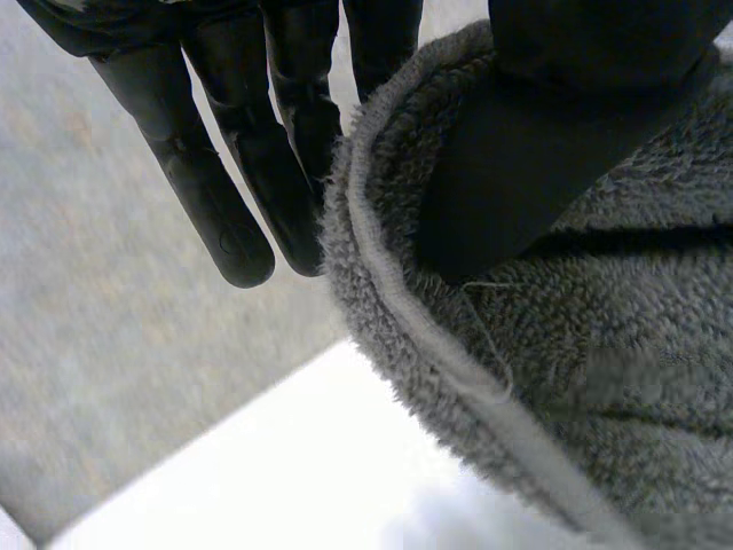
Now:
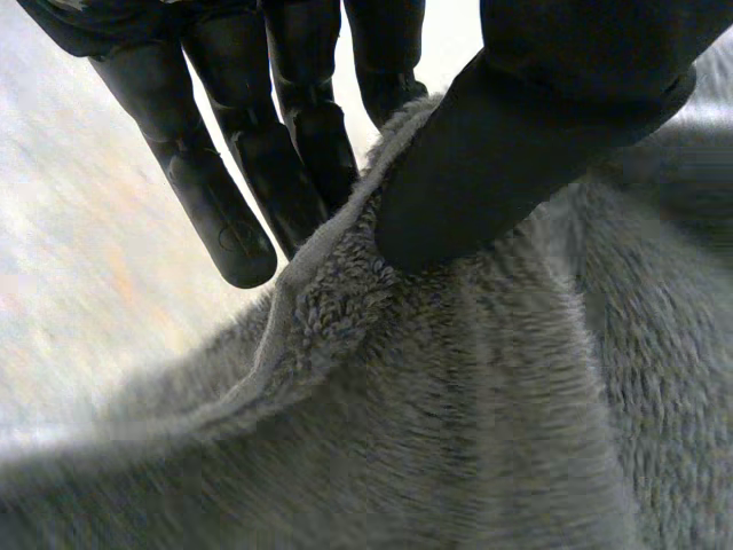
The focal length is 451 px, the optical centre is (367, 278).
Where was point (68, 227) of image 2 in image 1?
out of view
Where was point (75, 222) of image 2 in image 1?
out of view
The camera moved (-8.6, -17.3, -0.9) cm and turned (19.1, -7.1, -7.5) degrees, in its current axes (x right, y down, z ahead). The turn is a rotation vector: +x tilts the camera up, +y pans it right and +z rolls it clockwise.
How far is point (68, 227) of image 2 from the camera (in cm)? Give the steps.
Match in image 1: out of view, so can't triangulate
Estimated depth ≈ 65.1 cm
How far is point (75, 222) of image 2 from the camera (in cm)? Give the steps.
Match in image 1: out of view, so can't triangulate
Estimated depth ≈ 65.4 cm
